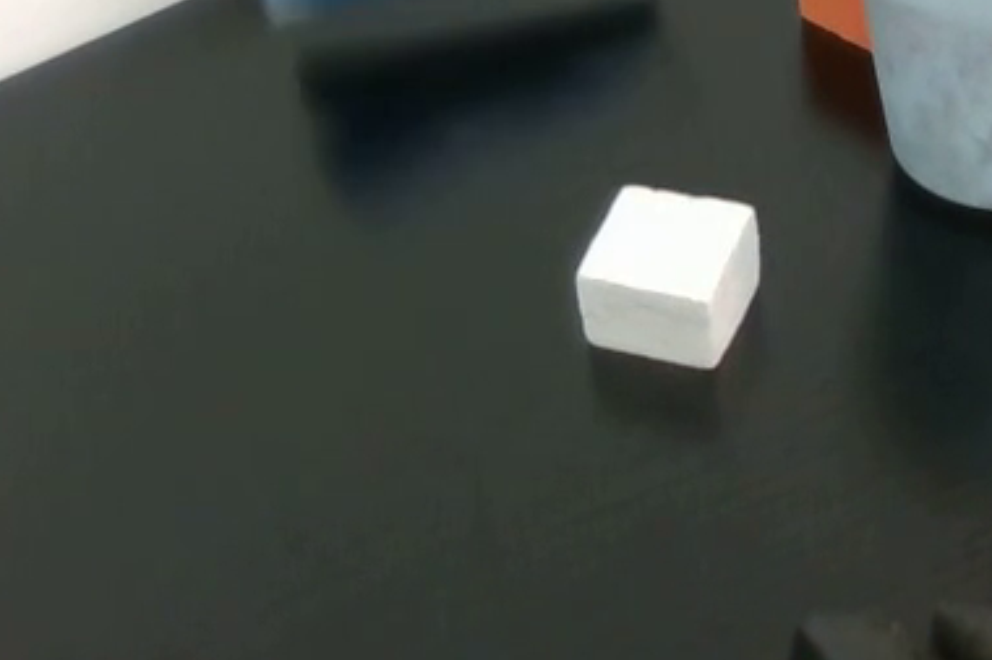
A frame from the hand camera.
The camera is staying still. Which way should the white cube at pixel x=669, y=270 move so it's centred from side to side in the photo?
left

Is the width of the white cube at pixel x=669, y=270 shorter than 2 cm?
no

